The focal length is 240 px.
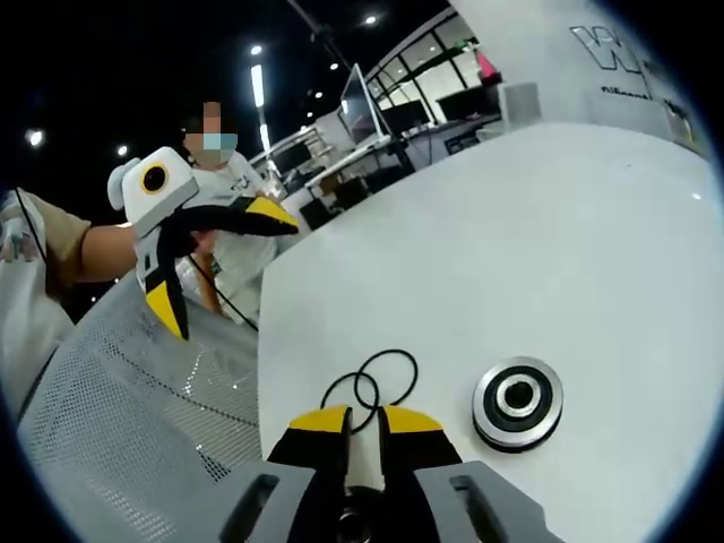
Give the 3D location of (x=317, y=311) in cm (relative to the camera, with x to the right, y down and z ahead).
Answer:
(-4.8, 2.4, 24.2)

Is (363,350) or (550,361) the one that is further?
(363,350)

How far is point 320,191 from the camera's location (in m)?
3.481

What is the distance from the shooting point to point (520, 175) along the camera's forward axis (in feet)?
0.923

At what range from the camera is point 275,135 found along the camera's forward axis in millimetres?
3815

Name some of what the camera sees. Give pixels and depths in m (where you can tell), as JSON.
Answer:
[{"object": "rings", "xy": [369, 389]}, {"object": "free wheel", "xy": [518, 401], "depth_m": 0.075}]

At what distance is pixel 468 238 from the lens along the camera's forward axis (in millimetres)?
218

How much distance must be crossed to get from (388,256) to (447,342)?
145 millimetres

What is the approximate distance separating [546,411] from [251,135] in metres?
4.819

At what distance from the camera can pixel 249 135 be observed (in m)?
3.291

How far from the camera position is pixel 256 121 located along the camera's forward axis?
3027mm

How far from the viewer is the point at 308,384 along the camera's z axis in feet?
0.550

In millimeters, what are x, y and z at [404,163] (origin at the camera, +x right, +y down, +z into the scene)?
(131, -411, 703)

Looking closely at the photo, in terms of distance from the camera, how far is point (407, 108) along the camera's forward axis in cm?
195.2

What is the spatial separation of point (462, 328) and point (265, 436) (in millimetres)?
159

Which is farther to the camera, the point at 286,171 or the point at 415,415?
the point at 286,171

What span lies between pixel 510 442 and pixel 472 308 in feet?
0.325
